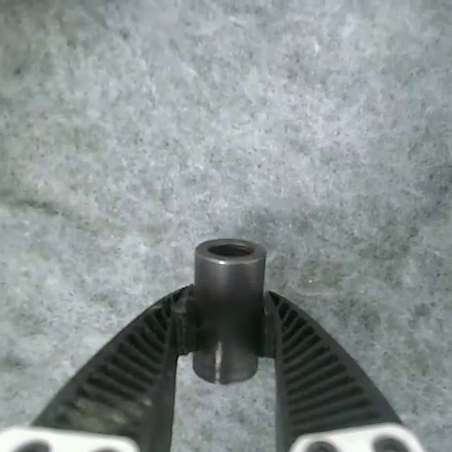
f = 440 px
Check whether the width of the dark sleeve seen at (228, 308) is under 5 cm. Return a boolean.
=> true
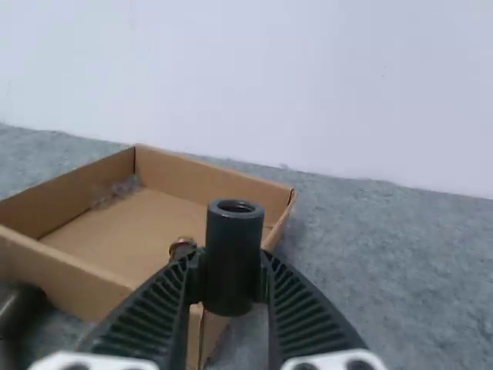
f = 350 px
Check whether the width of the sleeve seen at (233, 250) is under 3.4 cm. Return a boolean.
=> true
